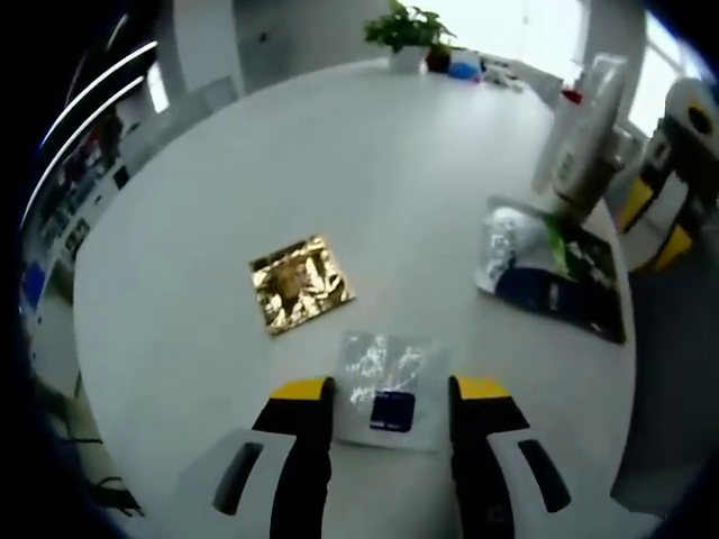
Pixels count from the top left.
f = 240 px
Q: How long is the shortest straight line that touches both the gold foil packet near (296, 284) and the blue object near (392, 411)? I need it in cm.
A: 5.9 cm
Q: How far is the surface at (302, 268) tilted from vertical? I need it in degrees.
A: 90 deg
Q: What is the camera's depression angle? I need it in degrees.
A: 55 deg
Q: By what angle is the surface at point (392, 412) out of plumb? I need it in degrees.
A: 86 deg
